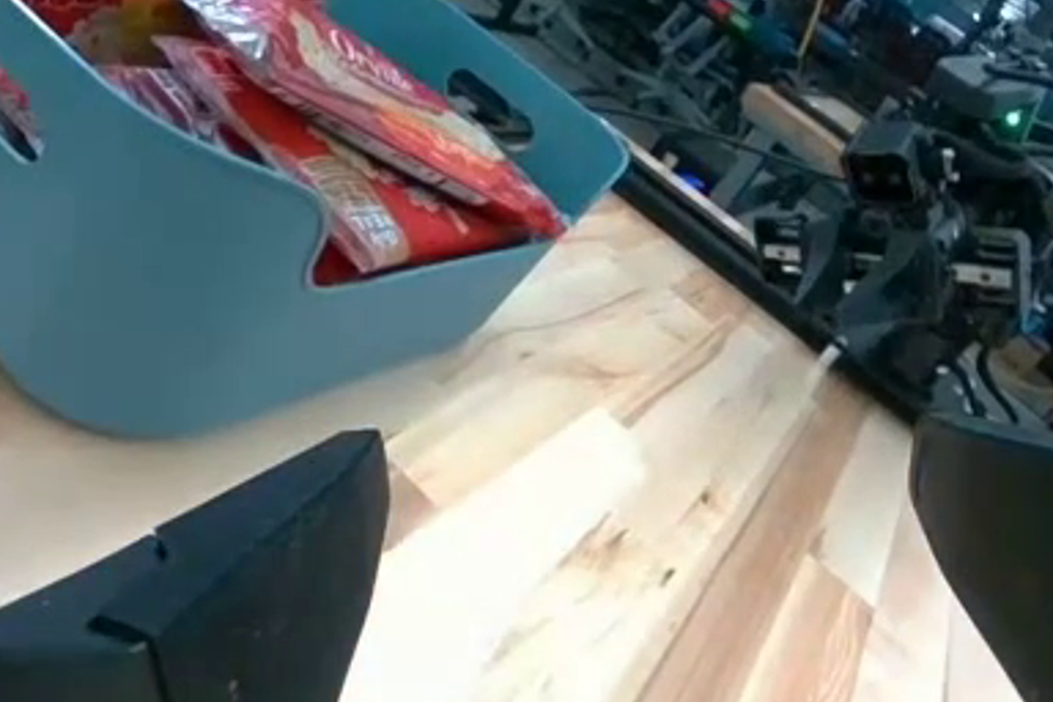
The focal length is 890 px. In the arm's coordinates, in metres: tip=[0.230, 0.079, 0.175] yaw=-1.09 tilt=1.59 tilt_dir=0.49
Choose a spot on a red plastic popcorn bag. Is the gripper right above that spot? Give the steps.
Red plastic popcorn bag: pixel (303, 53)
Where the gripper would land: below the image
Offset right in the image ~ -0.110 m
Offset up in the image ~ 0.238 m
Image right, in the arm's axes = (cos(yaw), sin(yaw)) = (cos(-1.09), sin(-1.09)) = (0.462, -0.887)
Image up, in the arm's axes = (-sin(yaw), cos(yaw)) = (0.887, 0.462)
Move = offset right * image right + offset up * image up = -0.110 * (0.462, -0.887) + 0.238 * (0.887, 0.462) = (0.160, 0.208) m
Goal = tip + move = (0.230, 0.079) + (0.160, 0.208) = (0.390, 0.287) m
Distance to move = sqrt(0.160**2 + 0.208**2) = 0.262 m
Lined up (within 0.02 m)? 0.262 >= 0.02, so no
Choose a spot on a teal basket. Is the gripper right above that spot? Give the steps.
Teal basket: pixel (113, 256)
Where the gripper would land: below the image
Offset right in the image ~ -0.112 m
Offset up in the image ~ 0.147 m
Image right, in the arm's axes = (cos(yaw), sin(yaw)) = (cos(-1.09), sin(-1.09)) = (0.462, -0.887)
Image up, in the arm's axes = (-sin(yaw), cos(yaw)) = (0.887, 0.462)
Move = offset right * image right + offset up * image up = -0.112 * (0.462, -0.887) + 0.147 * (0.887, 0.462) = (0.079, 0.167) m
Goal = tip + move = (0.230, 0.079) + (0.079, 0.167) = (0.309, 0.246) m
Distance to move = sqrt(0.079**2 + 0.167**2) = 0.185 m
Lined up (within 0.02 m)? 0.185 >= 0.02, so no
